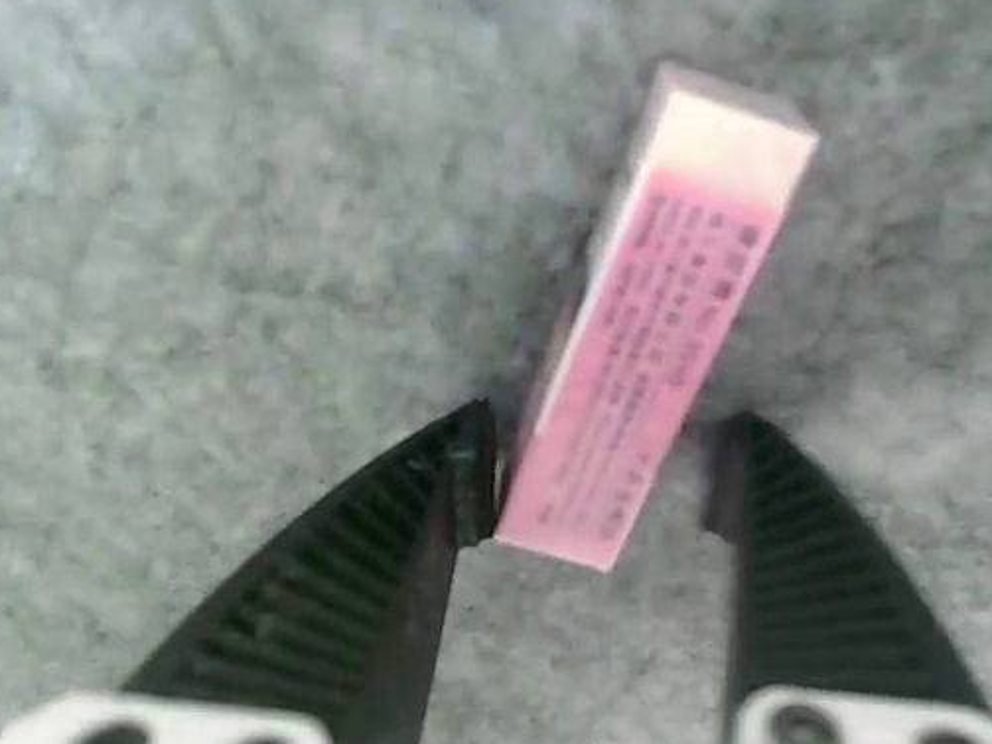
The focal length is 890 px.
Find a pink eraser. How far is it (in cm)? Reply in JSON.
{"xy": [663, 304], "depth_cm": 10.0}
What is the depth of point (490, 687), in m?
0.14
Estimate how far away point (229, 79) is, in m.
0.10
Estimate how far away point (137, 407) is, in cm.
12.5
